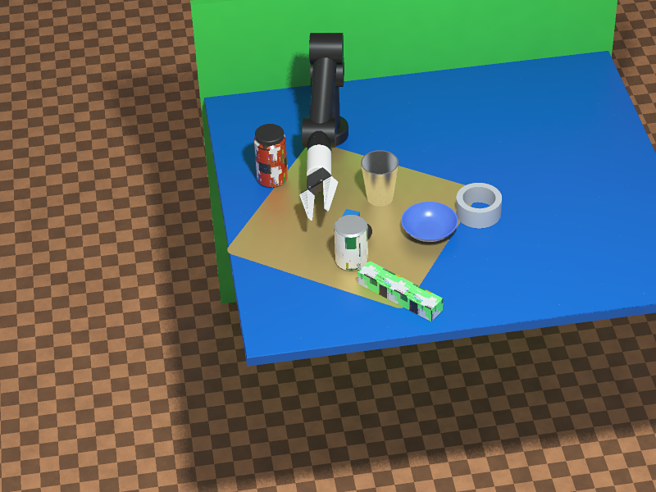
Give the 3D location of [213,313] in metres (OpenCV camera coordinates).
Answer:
(-0.321, 0.190, 4.769)

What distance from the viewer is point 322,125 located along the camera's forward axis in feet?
13.05

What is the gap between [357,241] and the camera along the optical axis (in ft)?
12.31

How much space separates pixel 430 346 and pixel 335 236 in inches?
38.16

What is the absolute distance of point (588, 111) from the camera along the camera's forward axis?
13.805 ft

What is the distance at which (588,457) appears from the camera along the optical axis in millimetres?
4349

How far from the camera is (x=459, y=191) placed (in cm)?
392.8

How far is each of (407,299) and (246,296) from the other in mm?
360

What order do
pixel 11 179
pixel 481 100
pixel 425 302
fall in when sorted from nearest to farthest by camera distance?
pixel 425 302, pixel 481 100, pixel 11 179

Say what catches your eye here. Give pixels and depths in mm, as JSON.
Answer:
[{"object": "bowl", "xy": [429, 221], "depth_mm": 3920}]

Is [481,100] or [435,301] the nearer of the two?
[435,301]

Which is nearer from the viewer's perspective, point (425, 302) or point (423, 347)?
point (425, 302)

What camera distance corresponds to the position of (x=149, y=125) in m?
5.40

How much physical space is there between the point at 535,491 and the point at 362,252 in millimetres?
893

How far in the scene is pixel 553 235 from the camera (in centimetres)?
388.1

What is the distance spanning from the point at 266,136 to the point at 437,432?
3.213 ft

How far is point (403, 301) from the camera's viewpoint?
3.71 metres

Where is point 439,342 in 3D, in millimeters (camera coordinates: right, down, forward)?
(307, 265, 4662)
